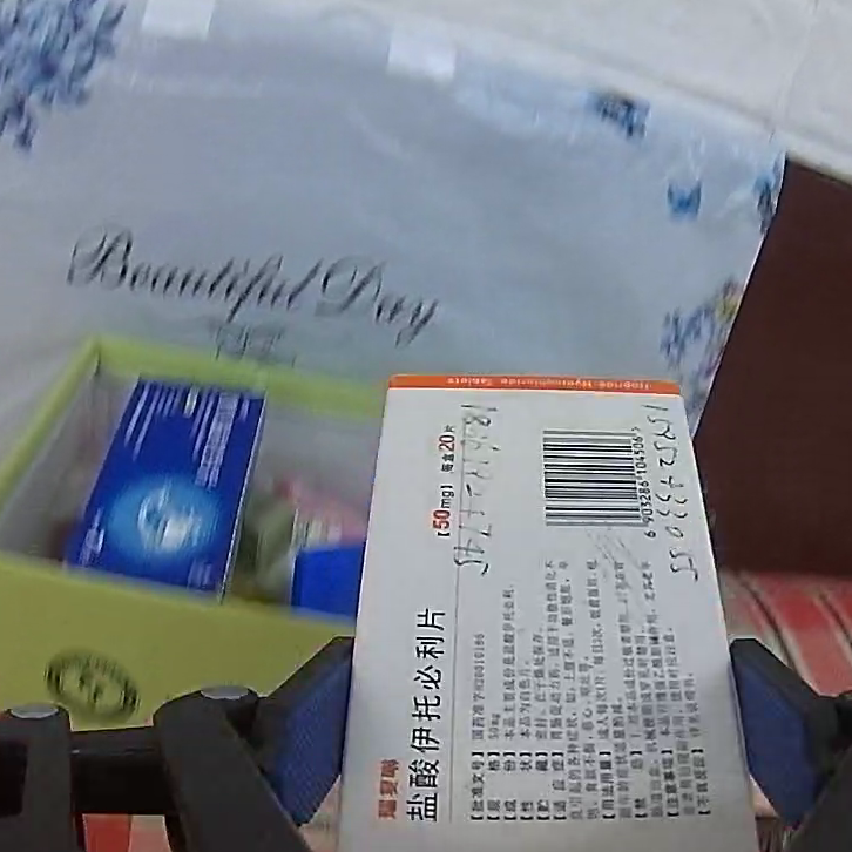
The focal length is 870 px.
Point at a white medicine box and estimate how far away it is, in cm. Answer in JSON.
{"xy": [547, 635], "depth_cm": 14.1}
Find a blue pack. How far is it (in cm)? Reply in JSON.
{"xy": [171, 488], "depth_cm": 29.6}
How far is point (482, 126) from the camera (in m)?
0.365
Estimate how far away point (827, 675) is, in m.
0.451
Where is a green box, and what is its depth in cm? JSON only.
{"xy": [136, 623], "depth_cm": 25.5}
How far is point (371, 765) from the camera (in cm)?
12.4
